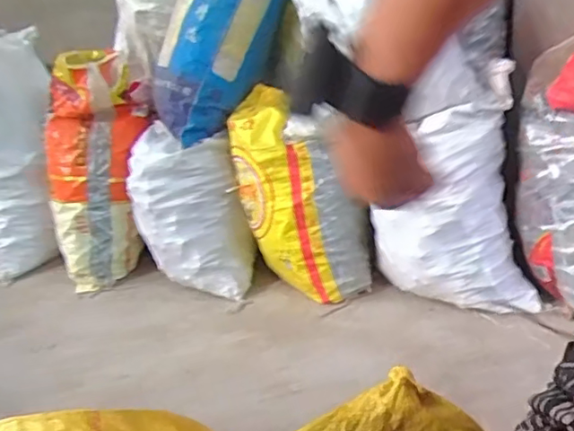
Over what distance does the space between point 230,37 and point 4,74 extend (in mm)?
490

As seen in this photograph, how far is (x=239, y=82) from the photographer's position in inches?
51.61

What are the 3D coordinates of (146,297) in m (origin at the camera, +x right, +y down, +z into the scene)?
(-0.320, 0.187, 1.332)

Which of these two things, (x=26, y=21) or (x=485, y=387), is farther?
(x=26, y=21)

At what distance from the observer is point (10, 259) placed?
1.400 meters

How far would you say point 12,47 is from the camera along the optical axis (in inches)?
50.30

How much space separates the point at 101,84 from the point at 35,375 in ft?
1.939

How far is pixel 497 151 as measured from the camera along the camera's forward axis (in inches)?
46.45

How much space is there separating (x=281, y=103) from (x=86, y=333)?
25.15 inches

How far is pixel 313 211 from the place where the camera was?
1.237m

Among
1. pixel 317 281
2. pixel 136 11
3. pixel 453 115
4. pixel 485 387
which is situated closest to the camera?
pixel 485 387

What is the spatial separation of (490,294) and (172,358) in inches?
25.05

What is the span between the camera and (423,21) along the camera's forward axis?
0.393 meters

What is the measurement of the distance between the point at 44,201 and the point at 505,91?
1067mm

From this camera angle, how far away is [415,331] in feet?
3.757

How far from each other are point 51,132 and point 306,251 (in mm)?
614

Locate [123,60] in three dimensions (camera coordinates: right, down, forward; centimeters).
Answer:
(-39.3, -37.1, 140.3)

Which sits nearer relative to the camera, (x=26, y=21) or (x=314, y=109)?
(x=314, y=109)

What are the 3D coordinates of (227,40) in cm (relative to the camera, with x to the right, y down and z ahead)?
(-13.1, -38.2, 128.2)

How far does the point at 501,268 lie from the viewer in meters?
1.178

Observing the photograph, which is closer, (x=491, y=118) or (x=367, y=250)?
(x=491, y=118)

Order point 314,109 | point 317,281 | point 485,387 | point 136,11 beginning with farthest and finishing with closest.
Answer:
1. point 136,11
2. point 317,281
3. point 485,387
4. point 314,109

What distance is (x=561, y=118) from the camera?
108.9 centimetres
